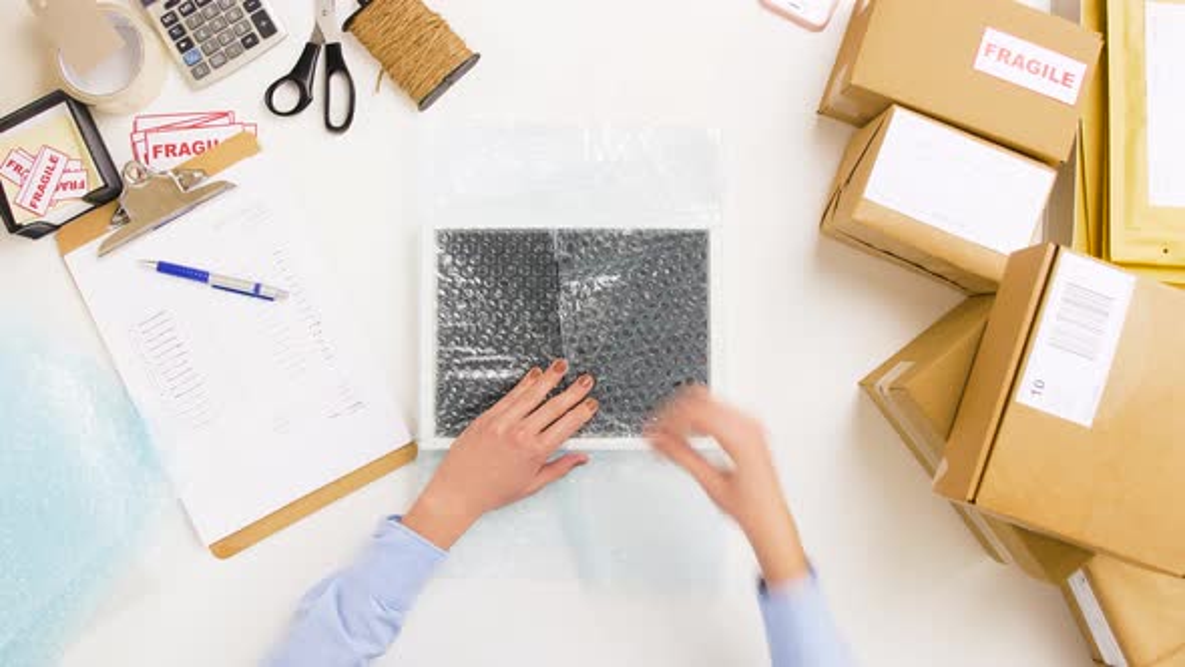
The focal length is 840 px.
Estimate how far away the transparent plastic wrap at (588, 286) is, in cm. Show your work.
Opposite edges: (574, 128), (574, 449)
Actual span across the line of sight ≈ 29.0 cm
Span in the image = 449 - 128 = 321 px
Depth = focal length × actual span / span in the image = 840 × 29.0 / 321 = 75.9 cm
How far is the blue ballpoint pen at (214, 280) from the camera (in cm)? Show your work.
Opposite edges: (141, 262), (286, 297)
Actual span across the line of sight ≈ 13.9 cm
Span in the image = √((286 - 141)² + (297 - 262)²) = 149 px
Depth = focal length × actual span / span in the image = 840 × 13.9 / 149 = 78.4 cm
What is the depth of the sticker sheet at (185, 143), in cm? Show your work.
Opposite edges: (129, 142), (256, 134)
Actual span across the line of sight ≈ 12.2 cm
Span in the image = √((256 - 129)² + (142 - 134)²) = 127 px
Depth = focal length × actual span / span in the image = 840 × 12.2 / 127 = 80.7 cm
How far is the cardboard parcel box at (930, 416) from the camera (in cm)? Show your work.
Opposite edges: (915, 336), (1085, 557)
Actual span across the line of sight ≈ 23.8 cm
Span in the image = √((1085 - 915)² + (557 - 336)²) = 279 px
Depth = focal length × actual span / span in the image = 840 × 23.8 / 279 = 71.7 cm
